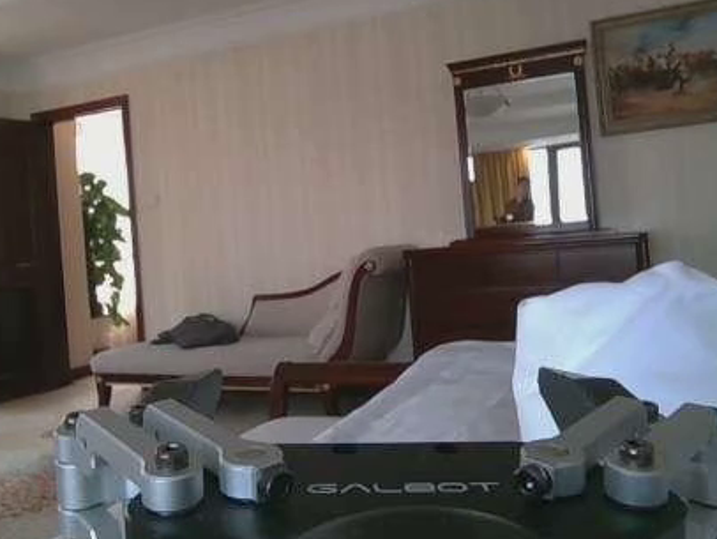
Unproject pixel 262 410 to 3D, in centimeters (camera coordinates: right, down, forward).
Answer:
(-54.1, 78.5, 395.2)

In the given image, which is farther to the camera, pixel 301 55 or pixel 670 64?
pixel 301 55

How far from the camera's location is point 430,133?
3905 mm

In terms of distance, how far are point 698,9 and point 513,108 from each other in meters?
0.991

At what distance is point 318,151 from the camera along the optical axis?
13.673 feet

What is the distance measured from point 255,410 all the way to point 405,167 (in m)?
1.622

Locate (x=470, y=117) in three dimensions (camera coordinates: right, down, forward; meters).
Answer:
(0.609, -0.831, 3.765)

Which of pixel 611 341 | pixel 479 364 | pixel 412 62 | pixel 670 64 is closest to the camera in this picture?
pixel 611 341

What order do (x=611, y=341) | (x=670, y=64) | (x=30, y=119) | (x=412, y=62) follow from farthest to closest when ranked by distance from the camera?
1. (x=30, y=119)
2. (x=412, y=62)
3. (x=670, y=64)
4. (x=611, y=341)

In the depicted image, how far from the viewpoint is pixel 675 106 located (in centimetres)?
341.0

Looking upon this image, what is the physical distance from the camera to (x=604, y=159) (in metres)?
3.565

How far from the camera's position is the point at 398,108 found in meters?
3.966

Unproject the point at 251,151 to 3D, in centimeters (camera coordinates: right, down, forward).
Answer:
(-67.4, -74.9, 433.8)

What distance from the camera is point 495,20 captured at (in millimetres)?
3718

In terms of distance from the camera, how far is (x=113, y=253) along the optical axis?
5.260 metres

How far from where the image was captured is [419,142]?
3932 mm

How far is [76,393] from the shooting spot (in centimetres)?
471.2

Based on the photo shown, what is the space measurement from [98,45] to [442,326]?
3138 mm

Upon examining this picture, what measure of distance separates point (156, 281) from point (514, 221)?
7.897 ft

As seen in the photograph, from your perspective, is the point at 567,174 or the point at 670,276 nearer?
the point at 670,276

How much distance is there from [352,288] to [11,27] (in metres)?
2.775

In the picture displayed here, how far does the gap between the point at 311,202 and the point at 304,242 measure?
251mm

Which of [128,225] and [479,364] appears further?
[128,225]
